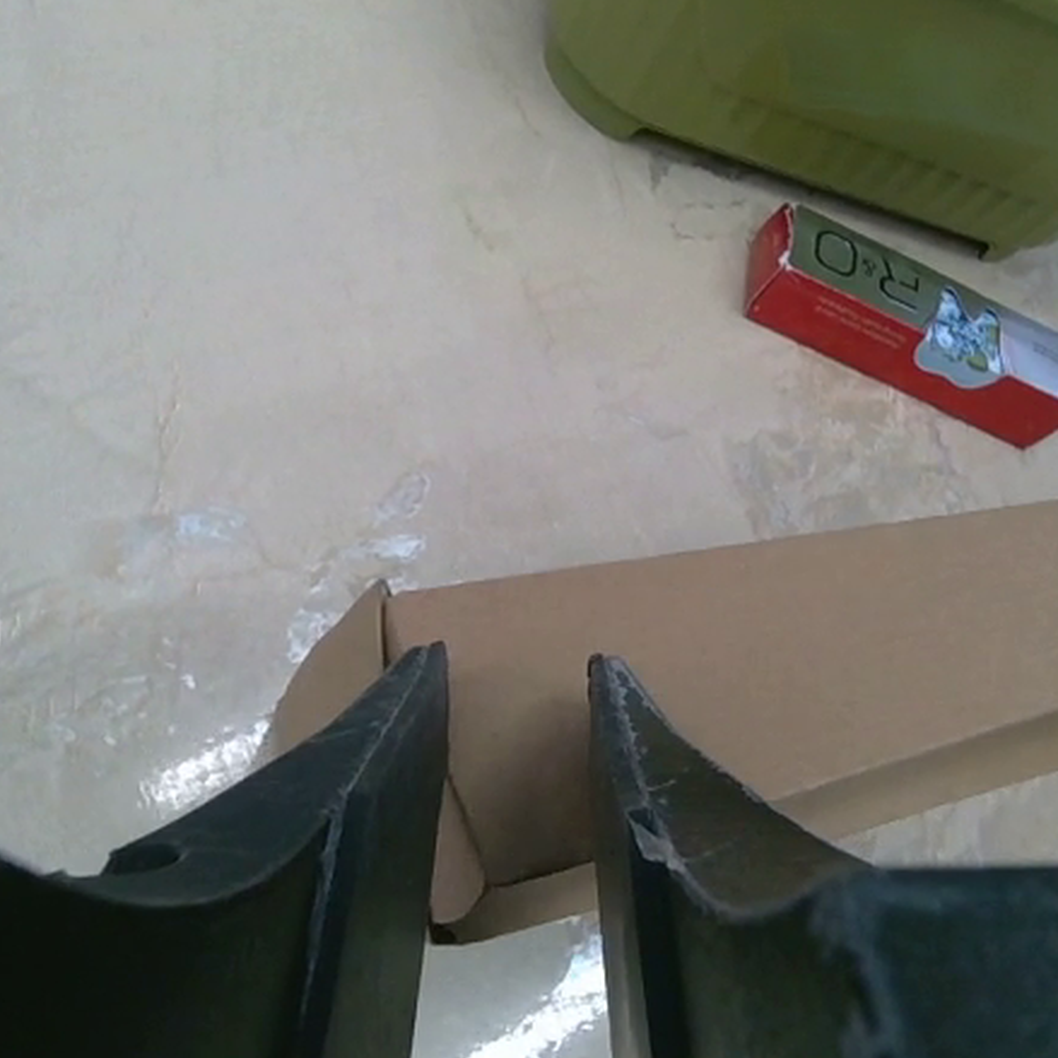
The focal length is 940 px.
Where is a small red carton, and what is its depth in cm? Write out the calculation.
Position in the image: (827, 287)
Opposite edges: (889, 384), (942, 279)
Size in pixels = √((942 − 889)² + (384 − 279)²) = 118 px
Physical size ≈ 5.9 cm
Depth = focal length × physical size / size in pixels = 940 × 5.9 / 118 = 47.0 cm
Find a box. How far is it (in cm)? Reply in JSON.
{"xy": [876, 673], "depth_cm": 19.2}
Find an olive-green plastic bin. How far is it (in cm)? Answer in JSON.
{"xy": [919, 75], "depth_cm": 42.7}
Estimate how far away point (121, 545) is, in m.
0.331
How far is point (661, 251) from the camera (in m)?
0.477
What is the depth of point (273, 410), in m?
0.370
